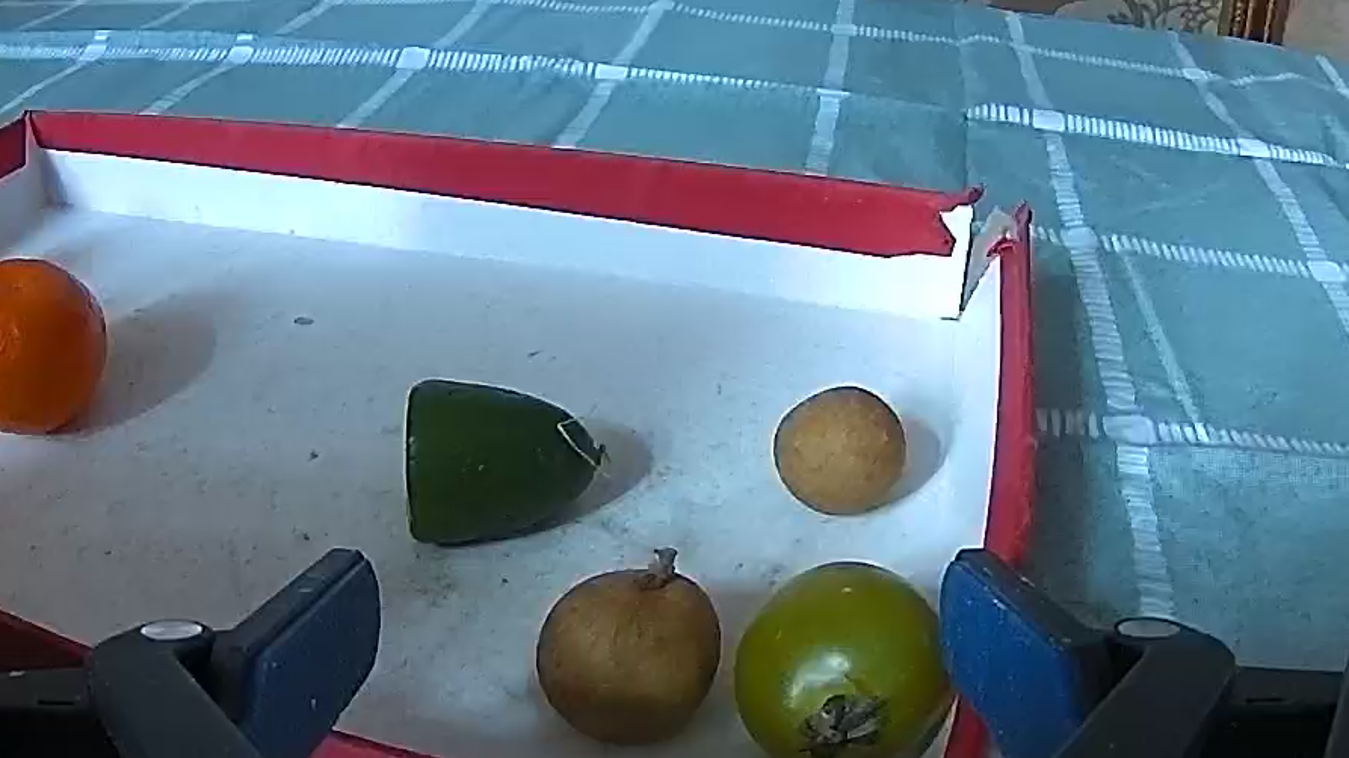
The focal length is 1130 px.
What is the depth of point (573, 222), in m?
0.303
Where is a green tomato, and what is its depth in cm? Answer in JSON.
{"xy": [836, 674], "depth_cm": 15.7}
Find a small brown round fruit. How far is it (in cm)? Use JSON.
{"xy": [635, 639], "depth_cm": 16.8}
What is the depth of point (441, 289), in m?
0.299
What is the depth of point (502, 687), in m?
0.188
